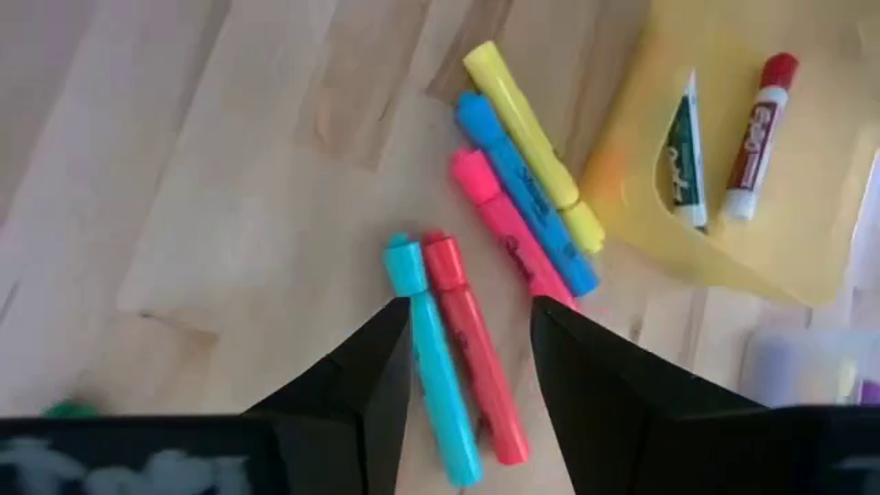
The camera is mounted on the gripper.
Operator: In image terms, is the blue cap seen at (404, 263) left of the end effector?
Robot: Yes.
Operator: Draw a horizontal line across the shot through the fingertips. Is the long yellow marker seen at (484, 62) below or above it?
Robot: The long yellow marker seen at (484, 62) appears above the fingertips in the shot.
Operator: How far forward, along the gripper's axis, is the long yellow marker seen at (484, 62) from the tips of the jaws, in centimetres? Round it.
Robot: 15 centimetres ahead.
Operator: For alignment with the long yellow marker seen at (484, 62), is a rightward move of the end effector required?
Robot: Yes.
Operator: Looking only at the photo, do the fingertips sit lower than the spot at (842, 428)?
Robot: No.
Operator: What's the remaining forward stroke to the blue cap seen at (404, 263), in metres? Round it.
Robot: 0.10 metres.
